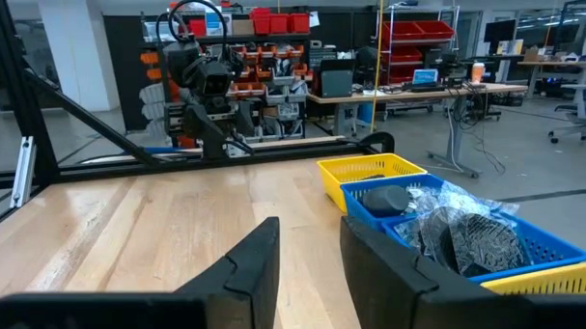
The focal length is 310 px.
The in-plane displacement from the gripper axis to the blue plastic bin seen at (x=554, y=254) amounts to 26 cm right and 12 cm down.
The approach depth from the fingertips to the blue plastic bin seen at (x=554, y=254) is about 16 cm.
